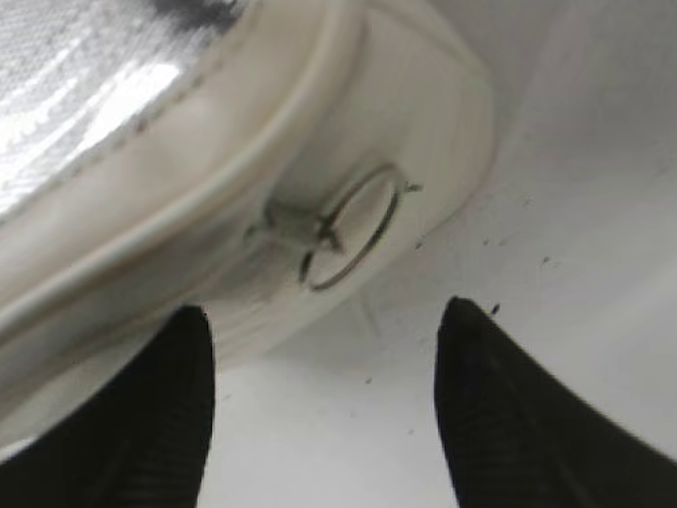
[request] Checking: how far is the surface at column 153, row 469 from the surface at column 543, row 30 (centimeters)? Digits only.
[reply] 15.8
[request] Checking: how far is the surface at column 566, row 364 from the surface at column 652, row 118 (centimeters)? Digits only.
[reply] 7.1
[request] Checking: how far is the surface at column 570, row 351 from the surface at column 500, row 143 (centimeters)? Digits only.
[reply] 6.2
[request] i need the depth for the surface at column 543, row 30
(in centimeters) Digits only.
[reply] 18.6
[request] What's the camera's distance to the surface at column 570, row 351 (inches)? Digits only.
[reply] 7.4
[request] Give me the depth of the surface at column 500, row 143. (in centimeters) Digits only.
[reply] 19.3
